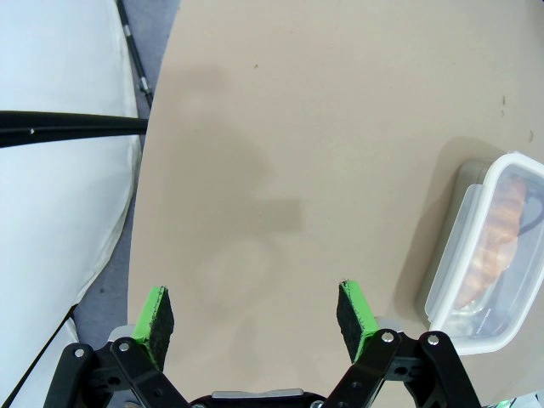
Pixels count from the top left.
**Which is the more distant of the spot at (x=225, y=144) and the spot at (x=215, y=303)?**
The spot at (x=215, y=303)

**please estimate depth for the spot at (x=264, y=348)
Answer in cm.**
~29.5 centimeters

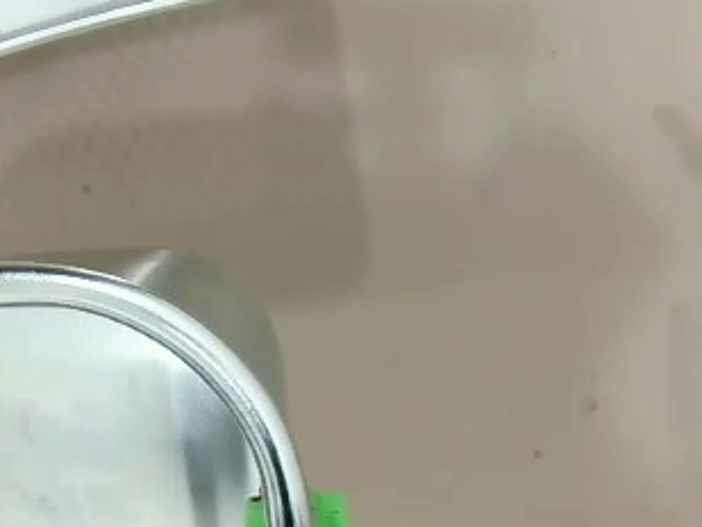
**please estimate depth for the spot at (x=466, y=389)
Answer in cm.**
~28.8 centimeters

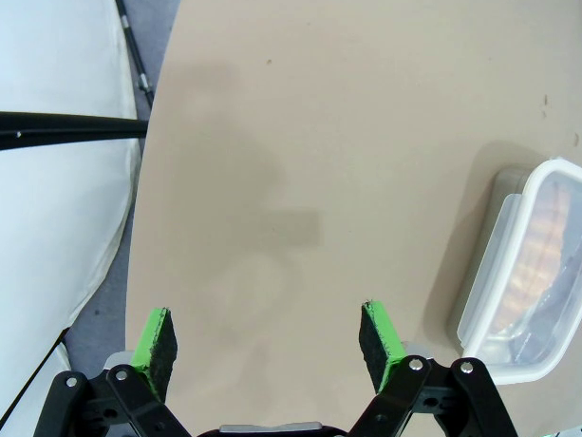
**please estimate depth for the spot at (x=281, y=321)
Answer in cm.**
~27.9 centimeters

